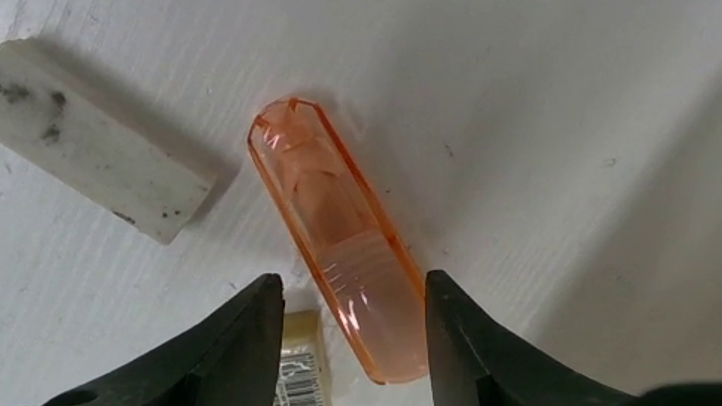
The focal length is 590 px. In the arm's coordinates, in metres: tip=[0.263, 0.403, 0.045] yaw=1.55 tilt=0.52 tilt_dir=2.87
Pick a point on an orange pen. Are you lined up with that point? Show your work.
Orange pen: at (366, 273)
Spot straight below the gripper: (353, 286)
Offset right in the picture ≈ 0.004 m
Offset up in the picture ≈ 0.004 m
Picture right, in the arm's axes = (cos(yaw), sin(yaw)) = (cos(1.55), sin(1.55)) = (0.021, 1.000)
Picture up, in the arm's axes = (-sin(yaw), cos(yaw)) = (-1.000, 0.021)
Move = offset right · picture right + offset up · picture up = 0.004 · (0.021, 1.000) + 0.004 · (-1.000, 0.021) = (-0.004, 0.004) m
Goal = tip + move = (0.263, 0.403) + (-0.004, 0.004) = (0.259, 0.407) m
Length of the move = √((-0.004)² + 0.004²) = 0.006 m
Lined up (within 0.02 m)? 0.006 < 0.02, so yes
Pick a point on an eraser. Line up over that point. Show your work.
Eraser: at (51, 117)
Spot straight below the gripper: (353, 286)
Offset right in the picture ≈ -0.065 m
Offset up in the picture ≈ 0.045 m
Picture right, in the arm's axes = (cos(yaw), sin(yaw)) = (cos(1.55), sin(1.55)) = (0.021, 1.000)
Picture up, in the arm's axes = (-sin(yaw), cos(yaw)) = (-1.000, 0.021)
Move = offset right · picture right + offset up · picture up = -0.065 · (0.021, 1.000) + 0.045 · (-1.000, 0.021) = (-0.046, -0.064) m
Goal = tip + move = (0.263, 0.403) + (-0.046, -0.064) = (0.217, 0.339) m
Length of the move = √((-0.046)² + (-0.064)²) = 0.079 m
Lined up before the move (within 0.02 m)? 0.079 ≥ 0.02, so no
